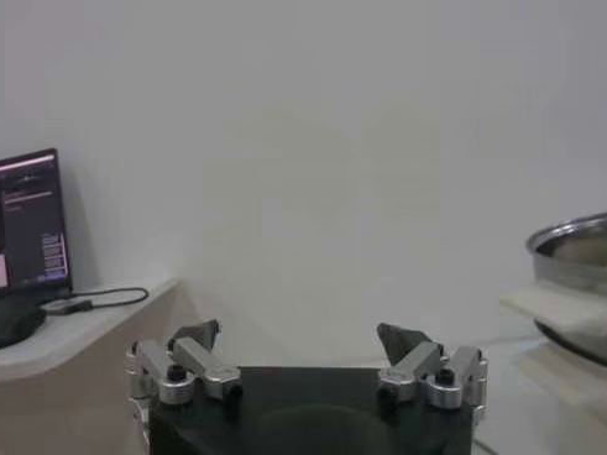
Determine the distance from the spot at column 566, row 76 to the spot at column 555, row 155.
Options: 12.0 cm | 6.4 cm

12.0 cm

Determine the distance from the spot at column 182, row 193 to the spot at column 244, row 359.
Options: 7.8 cm | 31.5 cm | 15.7 cm | 63.5 cm

31.5 cm

Determine the distance from the spot at column 424, row 242 to the spot at column 459, row 184.
Options: 19.9 cm | 10.8 cm | 36.4 cm

10.8 cm

how about the spot at column 182, row 193, is it farther than 140 cm from the camera
Options: No | Yes

No

Tell me the distance between the camera and the spot at column 424, row 242.
Options: 43.0 cm | 68.1 cm

68.1 cm

Where along the depth axis is the spot at column 566, row 76, counting from the camera?
Options: 64.1 cm | 147.2 cm | 223.2 cm | 97.1 cm

64.1 cm

The spot at column 459, row 184: more than 200 cm from the lens or not?
Options: No | Yes

No

How far does the spot at column 244, row 359 lie from the point of view of this shot?
Options: 34.8 cm | 314.4 cm | 150.9 cm | 72.4 cm

72.4 cm

